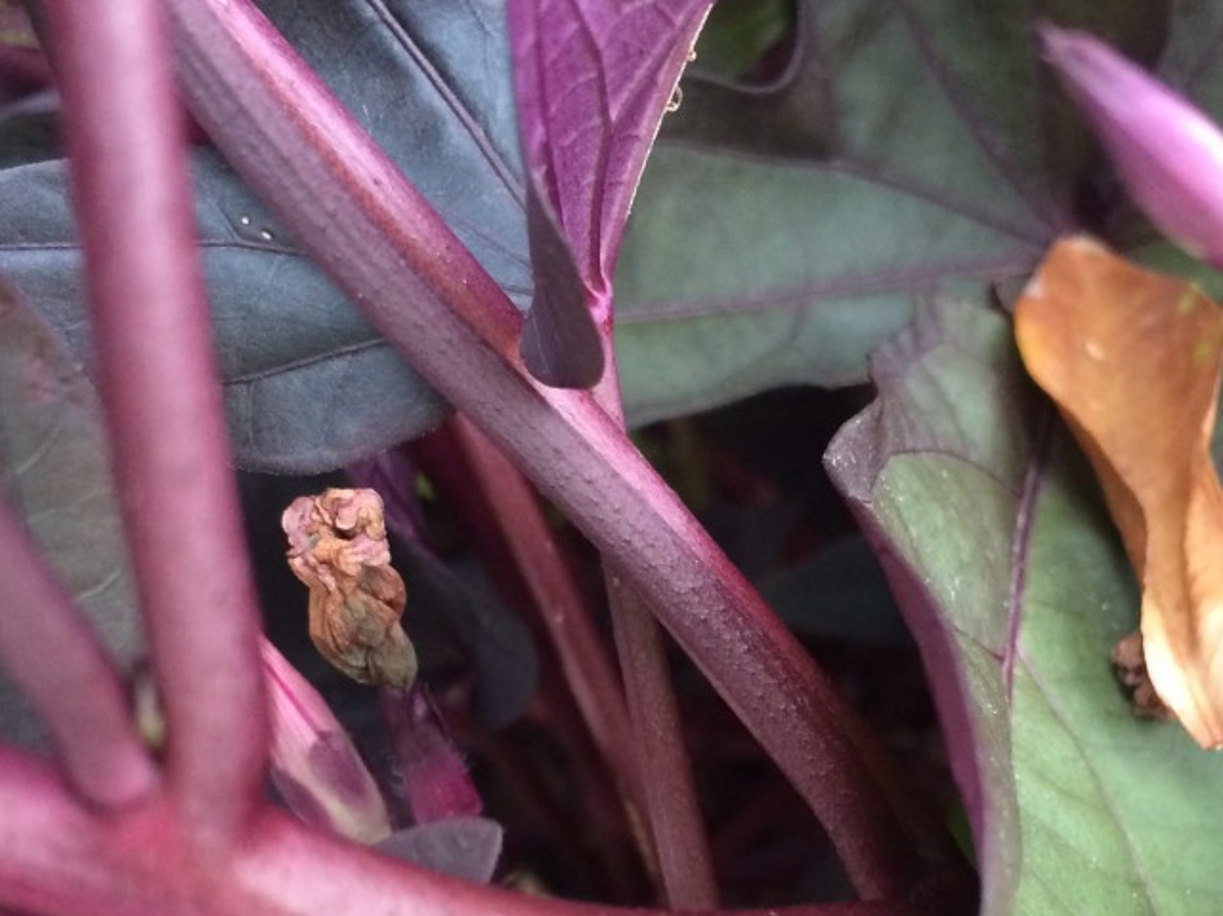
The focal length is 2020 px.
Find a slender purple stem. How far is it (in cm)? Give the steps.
Location: (560, 612)
Opposite edges: (461, 417), (652, 861)
Apparent size = √((652 − 461)² + (861 − 417)²) = 483 px
Actual size ≈ 4.2 cm
Distance = focal length × actual size ÷ apparent size = 2020 × 4.2 ÷ 483 = 17.6 cm
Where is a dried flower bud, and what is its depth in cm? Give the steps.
Location: (318, 760)
Opposite edges: (262, 643), (364, 842)
Apparent size = √((364 − 262)² + (842 − 643)²) = 224 px
Actual size ≈ 1.5 cm
Distance = focal length × actual size ÷ apparent size = 2020 × 1.5 ÷ 224 = 13.5 cm
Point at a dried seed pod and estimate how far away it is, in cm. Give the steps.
Location: (350, 584)
Opposite edges: (321, 494), (383, 683)
Apparent size = √((383 − 321)² + (683 − 494)²) = 199 px
Actual size ≈ 1.4 cm
Distance = focal length × actual size ÷ apparent size = 2020 × 1.4 ÷ 199 = 14.2 cm
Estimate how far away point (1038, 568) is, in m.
0.15
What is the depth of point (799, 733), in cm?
14.0
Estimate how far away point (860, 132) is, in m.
0.17
